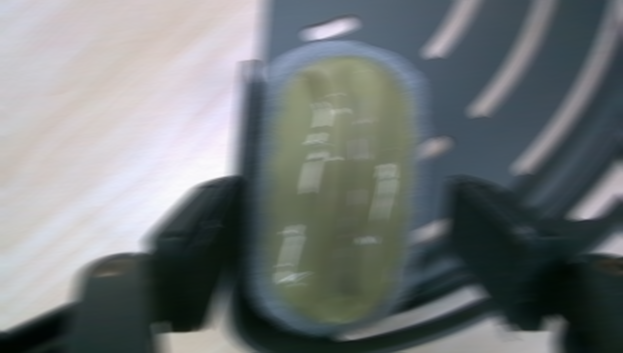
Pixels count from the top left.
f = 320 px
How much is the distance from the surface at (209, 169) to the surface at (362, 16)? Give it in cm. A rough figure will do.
11
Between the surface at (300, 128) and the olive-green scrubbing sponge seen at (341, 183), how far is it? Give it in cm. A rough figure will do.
3
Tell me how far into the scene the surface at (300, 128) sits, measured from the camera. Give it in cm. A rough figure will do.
13
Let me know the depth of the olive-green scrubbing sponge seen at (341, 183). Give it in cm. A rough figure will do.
13
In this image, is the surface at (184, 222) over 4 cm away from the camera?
yep
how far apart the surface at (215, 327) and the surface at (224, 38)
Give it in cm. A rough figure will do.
15
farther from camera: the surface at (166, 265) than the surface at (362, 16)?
nope
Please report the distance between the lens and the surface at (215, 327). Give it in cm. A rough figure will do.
17
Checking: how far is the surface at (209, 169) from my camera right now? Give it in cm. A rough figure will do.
17
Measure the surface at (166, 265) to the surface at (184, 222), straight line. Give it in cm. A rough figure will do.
1
